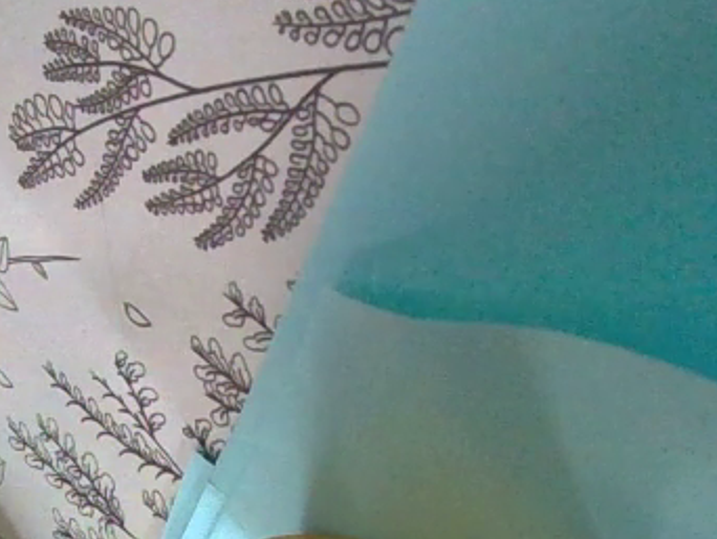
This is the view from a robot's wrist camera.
(1) How far away from the viewer does point (149, 208) sit? In inches, please. Leave out the unit.
Solution: 3.4
(2) what is distance of point (516, 493) to the camera
In inches, please. Leave out the unit.
Solution: 2.9
(3) Who is nearer to the camera, point (374, 139) or point (30, 259)?
Solution: point (374, 139)
(4) Point (36, 168) is how far from the camera? In inches, please. Leave out the unit.
Solution: 3.8
(5) Distance between point (30, 259) and point (149, 208) please
In inches, please. Leave out the unit.
Solution: 1.0
